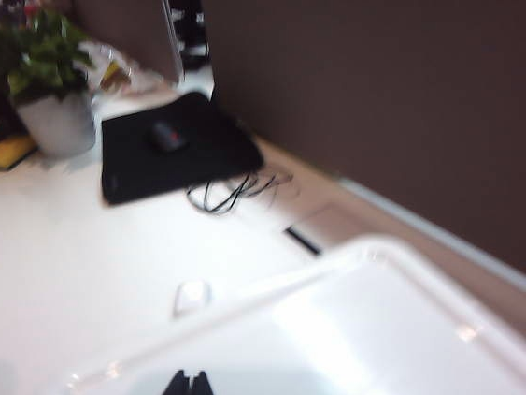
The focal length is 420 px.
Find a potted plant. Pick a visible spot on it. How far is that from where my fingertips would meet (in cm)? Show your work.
Where the fingertips would meet: at (192, 388), depth ≈ 9.6 cm
Potted plant: at (35, 63), depth ≈ 74.0 cm
Ahead = object depth − fingertip depth = 74.0 − 9.6 = 64.4 cm
Right of the fingertips ≈ -33.3 cm
Down from the fingertips ≈ -31.4 cm
Distance = √(ahead² + right² + down²) = √(64.4² + (-33.3)² + (-31.4)²) = 79.0 cm
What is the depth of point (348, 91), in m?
0.571
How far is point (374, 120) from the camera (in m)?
0.556
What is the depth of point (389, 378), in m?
0.404
